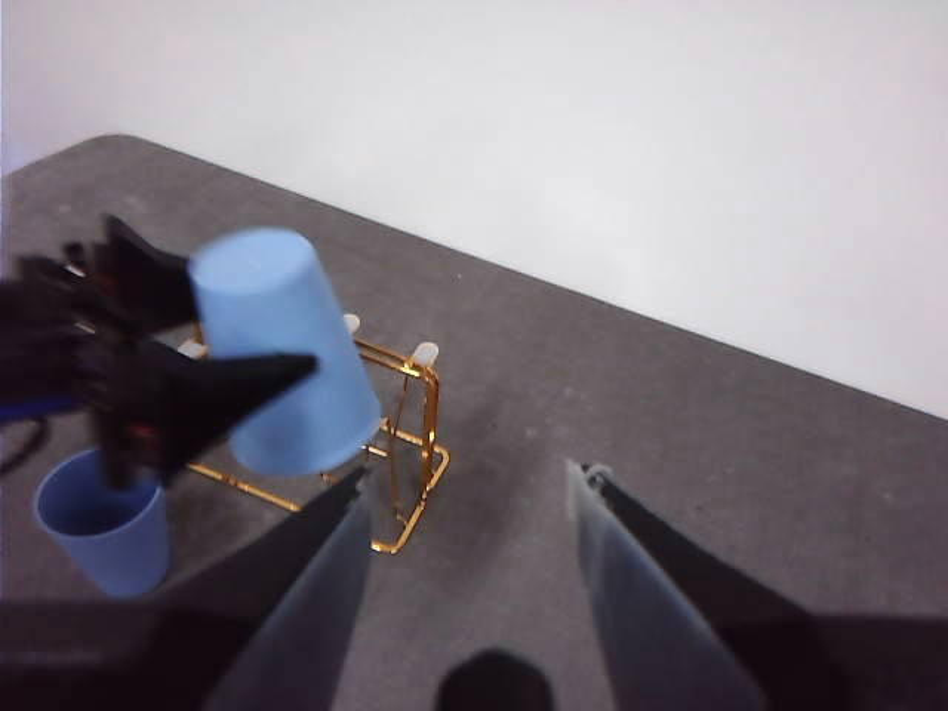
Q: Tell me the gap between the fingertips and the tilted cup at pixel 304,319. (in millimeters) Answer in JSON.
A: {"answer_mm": 223}
